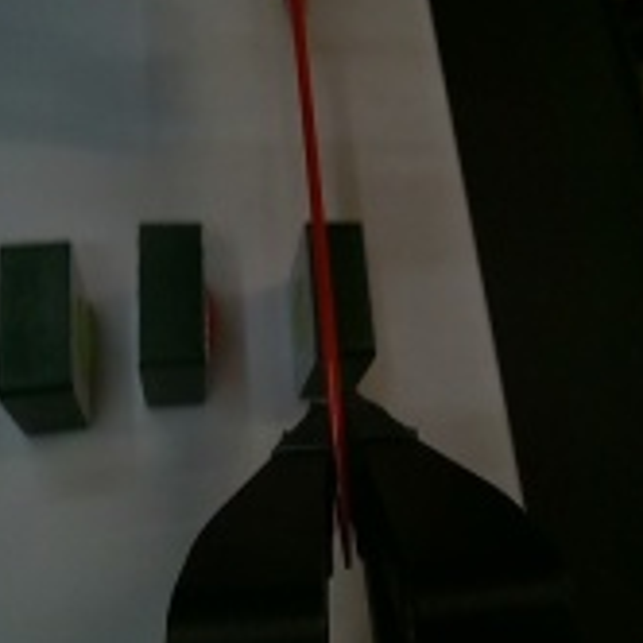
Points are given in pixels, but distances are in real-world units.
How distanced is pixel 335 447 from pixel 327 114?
13.5 centimetres

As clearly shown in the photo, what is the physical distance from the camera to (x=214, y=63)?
0.23 m

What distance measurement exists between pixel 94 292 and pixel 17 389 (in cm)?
4.8

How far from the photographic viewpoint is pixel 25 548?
16.8 centimetres

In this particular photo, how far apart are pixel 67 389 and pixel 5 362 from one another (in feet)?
0.05

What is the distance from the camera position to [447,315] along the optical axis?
211mm

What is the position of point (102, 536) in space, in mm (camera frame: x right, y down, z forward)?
(-63, 47, 172)

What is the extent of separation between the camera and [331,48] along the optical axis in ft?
0.78

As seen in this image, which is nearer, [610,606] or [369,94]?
[610,606]

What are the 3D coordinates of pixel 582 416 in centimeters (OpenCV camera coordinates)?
(9.2, 2.5, 20.8)

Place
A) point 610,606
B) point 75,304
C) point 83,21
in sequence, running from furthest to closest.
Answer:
1. point 83,21
2. point 610,606
3. point 75,304

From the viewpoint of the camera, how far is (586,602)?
0.19m

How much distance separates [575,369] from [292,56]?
5.41 inches

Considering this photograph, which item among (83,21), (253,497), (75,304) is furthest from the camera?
(83,21)

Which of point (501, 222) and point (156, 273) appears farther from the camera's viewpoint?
point (501, 222)

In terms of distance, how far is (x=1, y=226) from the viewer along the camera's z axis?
194 millimetres

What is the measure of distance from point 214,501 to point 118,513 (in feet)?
0.09

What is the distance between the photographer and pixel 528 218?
229 millimetres

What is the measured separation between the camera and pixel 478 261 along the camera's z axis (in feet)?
0.72

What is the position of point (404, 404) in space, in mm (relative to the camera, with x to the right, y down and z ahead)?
(28, 21, 199)

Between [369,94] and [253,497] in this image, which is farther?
[369,94]

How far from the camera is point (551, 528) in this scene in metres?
0.20

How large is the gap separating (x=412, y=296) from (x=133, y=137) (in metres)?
0.11
